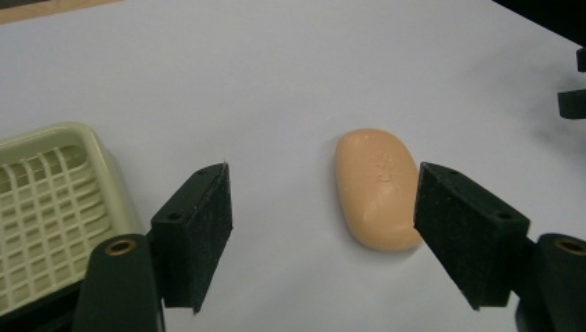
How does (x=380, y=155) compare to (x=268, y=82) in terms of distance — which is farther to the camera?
(x=268, y=82)

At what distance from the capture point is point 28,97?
0.236 m

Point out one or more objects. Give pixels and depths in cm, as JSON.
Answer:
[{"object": "pale green slatted soap dish", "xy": [47, 208], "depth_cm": 17.0}]

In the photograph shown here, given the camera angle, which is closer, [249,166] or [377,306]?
[377,306]

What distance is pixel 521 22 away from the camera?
385 millimetres

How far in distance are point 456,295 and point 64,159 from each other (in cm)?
25.8

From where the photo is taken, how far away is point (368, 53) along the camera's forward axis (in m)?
0.314

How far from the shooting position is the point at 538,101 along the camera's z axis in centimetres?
29.5

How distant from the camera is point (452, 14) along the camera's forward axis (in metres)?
0.380

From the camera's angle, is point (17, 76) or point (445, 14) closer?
point (17, 76)

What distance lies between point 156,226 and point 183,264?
0.011 metres

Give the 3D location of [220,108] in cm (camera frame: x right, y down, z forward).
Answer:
(-6.0, -4.8, 24.9)

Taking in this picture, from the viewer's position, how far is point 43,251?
6.17 inches

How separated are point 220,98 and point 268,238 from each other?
5.16 inches

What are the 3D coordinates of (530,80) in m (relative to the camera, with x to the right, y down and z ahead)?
(0.250, -0.090, 0.314)

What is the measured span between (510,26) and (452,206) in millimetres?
421

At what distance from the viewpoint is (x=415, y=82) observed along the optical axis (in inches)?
11.57

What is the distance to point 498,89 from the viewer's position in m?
0.300
